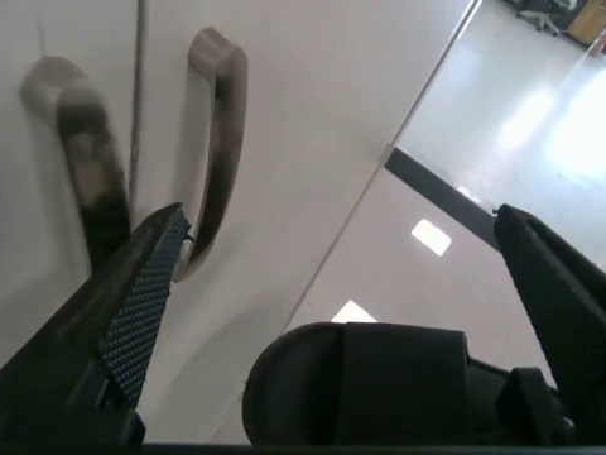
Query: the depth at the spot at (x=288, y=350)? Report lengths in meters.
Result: 0.245 m
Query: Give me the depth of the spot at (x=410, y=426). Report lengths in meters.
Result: 0.214 m
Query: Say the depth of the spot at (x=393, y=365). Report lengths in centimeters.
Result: 22.7 cm
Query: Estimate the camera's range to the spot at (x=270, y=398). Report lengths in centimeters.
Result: 22.9 cm
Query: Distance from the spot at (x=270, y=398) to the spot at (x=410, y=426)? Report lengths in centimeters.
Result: 7.7 cm
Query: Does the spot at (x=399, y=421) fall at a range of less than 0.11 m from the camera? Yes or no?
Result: no
